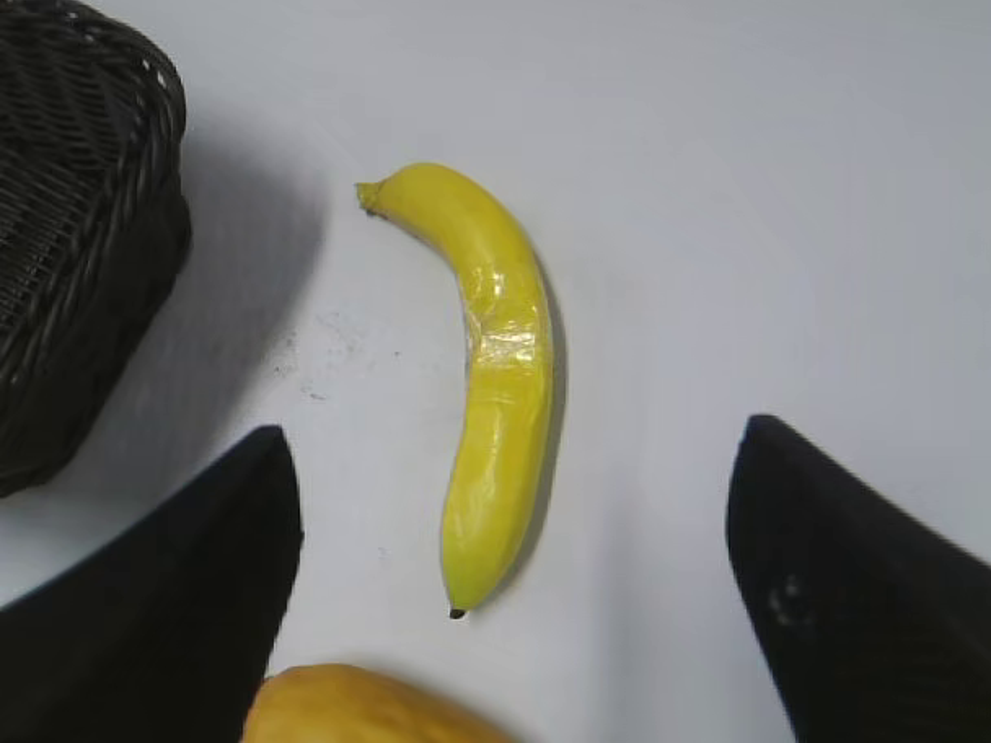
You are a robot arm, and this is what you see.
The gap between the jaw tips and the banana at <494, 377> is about 17 centimeters.
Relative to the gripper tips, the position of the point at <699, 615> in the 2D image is lower.
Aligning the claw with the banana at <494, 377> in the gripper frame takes 1 centimeter left and 7 centimeters down.
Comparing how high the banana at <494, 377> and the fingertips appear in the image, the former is higher.
